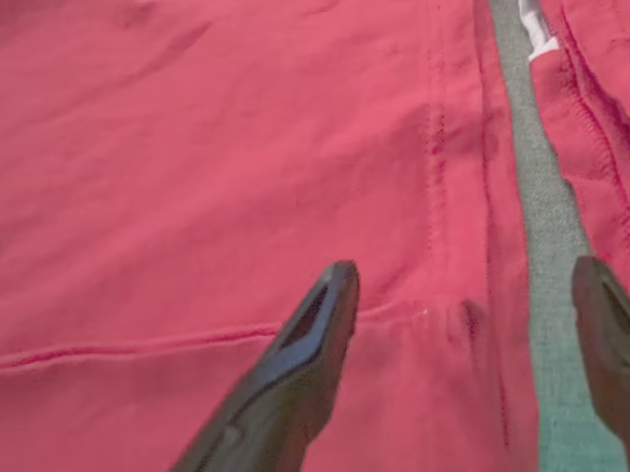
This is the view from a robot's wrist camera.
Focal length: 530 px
sensor-to-pixel (465, 70) distance: 17.0 cm
pixel (296, 371) distance from pixel (409, 374): 5.1 cm
depth at pixel (337, 282): 9.9 cm
depth to pixel (229, 231): 16.0 cm
pixel (206, 22) or pixel (409, 374) farther away: pixel (206, 22)
point-to-point distance pixel (311, 23)–pixel (465, 70): 6.3 cm
